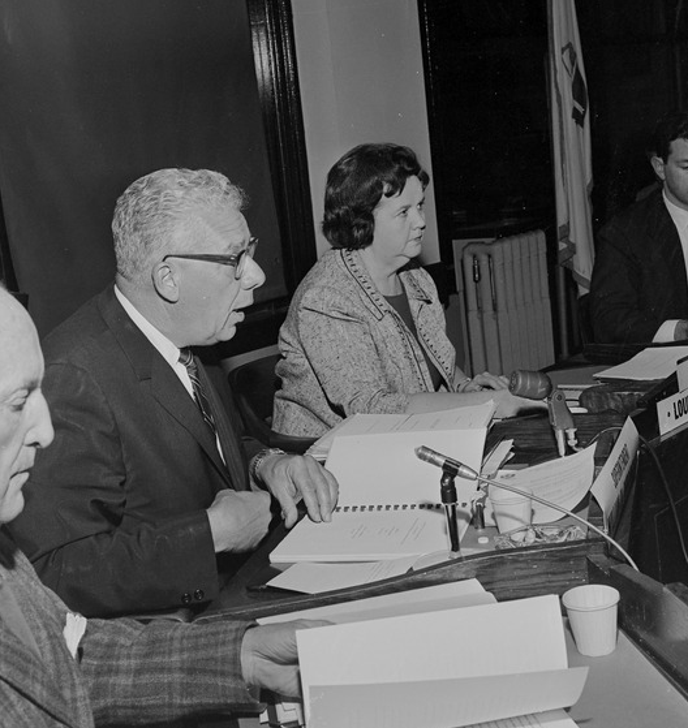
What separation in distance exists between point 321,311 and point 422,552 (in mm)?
541

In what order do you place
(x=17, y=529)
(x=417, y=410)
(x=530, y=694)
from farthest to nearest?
(x=417, y=410) → (x=17, y=529) → (x=530, y=694)

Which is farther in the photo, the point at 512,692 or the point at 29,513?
the point at 29,513

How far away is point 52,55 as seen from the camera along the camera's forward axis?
191cm

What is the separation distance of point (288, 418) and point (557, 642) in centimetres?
82

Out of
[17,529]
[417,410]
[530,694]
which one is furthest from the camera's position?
[417,410]

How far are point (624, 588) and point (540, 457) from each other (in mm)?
587

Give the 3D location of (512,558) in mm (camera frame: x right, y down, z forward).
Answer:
(275, 316, 1789)

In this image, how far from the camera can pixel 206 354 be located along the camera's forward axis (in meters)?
2.10

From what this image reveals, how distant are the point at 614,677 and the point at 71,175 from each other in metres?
1.23

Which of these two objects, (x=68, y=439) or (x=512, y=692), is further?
(x=68, y=439)

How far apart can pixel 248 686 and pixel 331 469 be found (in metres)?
0.55

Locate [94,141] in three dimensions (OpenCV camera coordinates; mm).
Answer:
(-445, -398, 1938)

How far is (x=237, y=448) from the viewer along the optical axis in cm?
224

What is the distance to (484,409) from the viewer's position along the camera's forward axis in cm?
217

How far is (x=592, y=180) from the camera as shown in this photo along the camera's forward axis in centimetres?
206

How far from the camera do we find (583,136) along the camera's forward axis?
6.73 feet

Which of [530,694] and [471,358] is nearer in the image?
[530,694]

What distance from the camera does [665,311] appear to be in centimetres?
220

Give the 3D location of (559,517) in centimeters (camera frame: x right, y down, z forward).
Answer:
(38, 27, 194)

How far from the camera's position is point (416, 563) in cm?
185

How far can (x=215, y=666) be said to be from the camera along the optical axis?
1.69m

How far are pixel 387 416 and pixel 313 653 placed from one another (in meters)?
0.68
